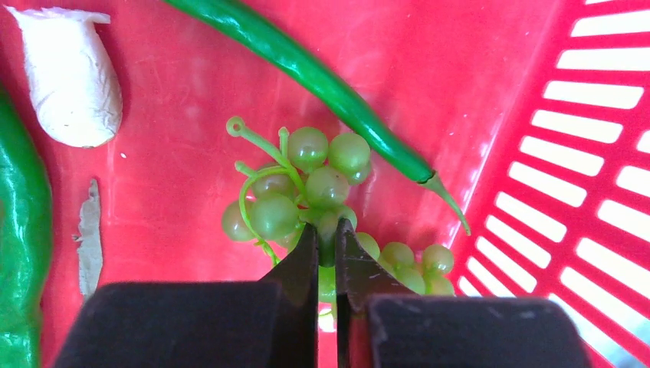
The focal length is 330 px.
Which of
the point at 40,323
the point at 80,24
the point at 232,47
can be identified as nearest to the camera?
the point at 80,24

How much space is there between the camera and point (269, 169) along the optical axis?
0.15 meters

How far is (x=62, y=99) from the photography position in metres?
0.12

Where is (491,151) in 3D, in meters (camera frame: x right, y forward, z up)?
(0.090, 0.184, 0.018)

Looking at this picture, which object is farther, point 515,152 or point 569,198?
point 515,152

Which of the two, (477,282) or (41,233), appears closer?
(41,233)

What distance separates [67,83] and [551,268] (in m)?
0.21

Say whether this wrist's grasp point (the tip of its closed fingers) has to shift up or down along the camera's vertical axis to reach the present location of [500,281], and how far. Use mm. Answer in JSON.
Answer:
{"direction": "down", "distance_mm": 33}

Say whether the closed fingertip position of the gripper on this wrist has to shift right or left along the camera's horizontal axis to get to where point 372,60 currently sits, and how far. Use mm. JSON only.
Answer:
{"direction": "right", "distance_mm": 20}

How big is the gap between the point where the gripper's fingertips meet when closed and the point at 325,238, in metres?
0.03

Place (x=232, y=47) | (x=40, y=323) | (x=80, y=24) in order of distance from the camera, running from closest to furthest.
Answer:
(x=80, y=24) → (x=232, y=47) → (x=40, y=323)

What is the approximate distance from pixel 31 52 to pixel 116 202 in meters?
0.07

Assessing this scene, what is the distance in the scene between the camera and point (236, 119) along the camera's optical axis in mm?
155

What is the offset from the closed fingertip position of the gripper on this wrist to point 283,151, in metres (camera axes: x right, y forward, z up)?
(-0.021, 0.001, 0.034)

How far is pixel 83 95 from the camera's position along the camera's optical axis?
0.12 m

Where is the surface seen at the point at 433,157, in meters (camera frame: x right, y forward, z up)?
(0.056, 0.181, 0.014)

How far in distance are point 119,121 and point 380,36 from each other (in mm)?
119

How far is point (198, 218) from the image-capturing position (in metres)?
0.17

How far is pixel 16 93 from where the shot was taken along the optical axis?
0.13 meters

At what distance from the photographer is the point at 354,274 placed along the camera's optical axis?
8.5 cm

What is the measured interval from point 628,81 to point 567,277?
0.275 ft

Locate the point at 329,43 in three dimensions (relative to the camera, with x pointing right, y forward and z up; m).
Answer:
(0.000, 0.150, 0.064)

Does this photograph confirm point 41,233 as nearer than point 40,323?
Yes

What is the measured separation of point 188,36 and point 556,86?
171mm

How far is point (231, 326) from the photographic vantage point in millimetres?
31

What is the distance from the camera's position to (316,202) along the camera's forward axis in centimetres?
14.2

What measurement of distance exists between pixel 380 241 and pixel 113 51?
0.16 m
